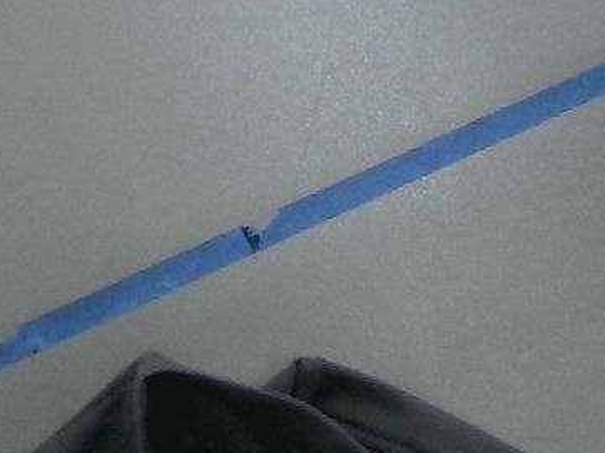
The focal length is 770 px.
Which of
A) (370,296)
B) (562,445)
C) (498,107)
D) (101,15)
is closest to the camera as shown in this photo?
(562,445)

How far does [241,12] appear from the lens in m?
0.265

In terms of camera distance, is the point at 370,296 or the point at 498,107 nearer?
the point at 370,296

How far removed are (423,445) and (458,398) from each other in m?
0.016

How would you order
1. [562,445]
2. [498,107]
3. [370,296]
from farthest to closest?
1. [498,107]
2. [370,296]
3. [562,445]

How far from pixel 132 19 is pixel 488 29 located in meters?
0.121

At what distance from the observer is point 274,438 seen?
0.607 ft

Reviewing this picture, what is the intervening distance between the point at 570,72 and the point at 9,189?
178 millimetres

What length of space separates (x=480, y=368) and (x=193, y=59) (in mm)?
137

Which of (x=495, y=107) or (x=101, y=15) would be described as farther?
(x=101, y=15)

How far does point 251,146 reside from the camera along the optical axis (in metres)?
0.241

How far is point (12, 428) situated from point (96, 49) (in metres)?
0.125

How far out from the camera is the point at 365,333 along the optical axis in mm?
210

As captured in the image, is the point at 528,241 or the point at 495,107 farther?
the point at 495,107

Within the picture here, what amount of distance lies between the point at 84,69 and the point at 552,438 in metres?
0.185

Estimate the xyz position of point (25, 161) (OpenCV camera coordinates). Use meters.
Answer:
(-0.086, -0.020, 0.248)

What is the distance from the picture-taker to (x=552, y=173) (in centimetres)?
22.5

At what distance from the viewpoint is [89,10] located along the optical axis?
0.273 meters

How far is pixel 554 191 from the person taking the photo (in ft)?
0.729

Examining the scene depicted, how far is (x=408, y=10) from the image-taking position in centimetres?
25.8

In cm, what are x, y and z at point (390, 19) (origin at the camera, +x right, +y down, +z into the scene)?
(2.9, -7.0, 25.7)

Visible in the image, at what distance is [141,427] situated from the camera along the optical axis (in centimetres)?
18.9

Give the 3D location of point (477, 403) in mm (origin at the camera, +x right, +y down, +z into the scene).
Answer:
(45, 46, 198)
